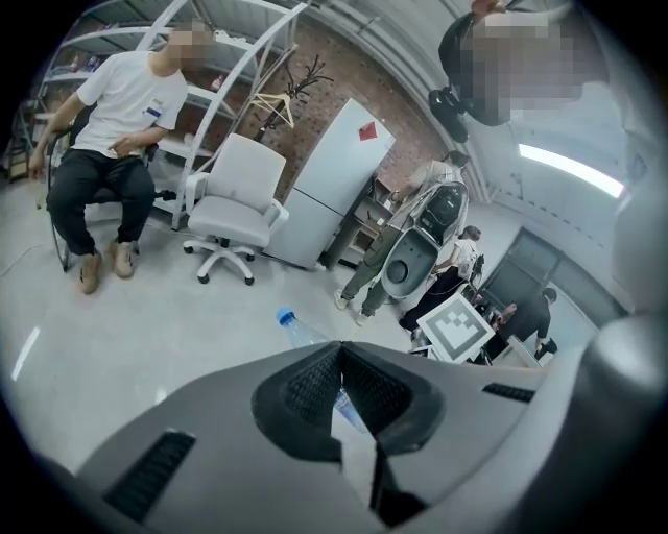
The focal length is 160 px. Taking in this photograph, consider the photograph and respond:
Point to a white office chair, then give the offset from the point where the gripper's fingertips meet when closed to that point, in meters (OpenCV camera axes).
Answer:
[235, 203], offset (-0.714, -0.475, 0.840)

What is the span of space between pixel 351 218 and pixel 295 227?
747mm

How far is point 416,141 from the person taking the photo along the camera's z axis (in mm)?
1678

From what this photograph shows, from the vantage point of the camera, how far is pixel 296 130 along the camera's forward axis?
4.284 feet

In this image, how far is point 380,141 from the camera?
1087 mm

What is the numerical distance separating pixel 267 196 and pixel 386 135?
108.1cm

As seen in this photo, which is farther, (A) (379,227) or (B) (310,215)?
(A) (379,227)

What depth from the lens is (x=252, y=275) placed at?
98.7cm

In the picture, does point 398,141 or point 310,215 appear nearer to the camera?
point 310,215

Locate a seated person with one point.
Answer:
(110, 137)

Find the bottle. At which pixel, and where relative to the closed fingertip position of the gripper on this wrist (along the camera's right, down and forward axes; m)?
[297,329], offset (-0.076, 0.058, 0.147)

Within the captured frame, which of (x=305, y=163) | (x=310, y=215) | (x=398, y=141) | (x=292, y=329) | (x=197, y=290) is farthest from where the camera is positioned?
(x=398, y=141)

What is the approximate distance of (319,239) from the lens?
1425 mm

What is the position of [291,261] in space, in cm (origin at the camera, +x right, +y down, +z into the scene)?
(-42.8, -3.1, 145.5)

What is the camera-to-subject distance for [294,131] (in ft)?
4.282

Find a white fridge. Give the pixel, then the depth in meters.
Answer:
(329, 178), 1.154 meters

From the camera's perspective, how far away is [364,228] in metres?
1.723

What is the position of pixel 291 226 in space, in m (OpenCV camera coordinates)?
(-0.379, -0.314, 1.272)

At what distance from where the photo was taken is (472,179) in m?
2.000

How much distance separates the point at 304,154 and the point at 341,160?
2.099 feet

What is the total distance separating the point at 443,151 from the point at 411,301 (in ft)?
8.405
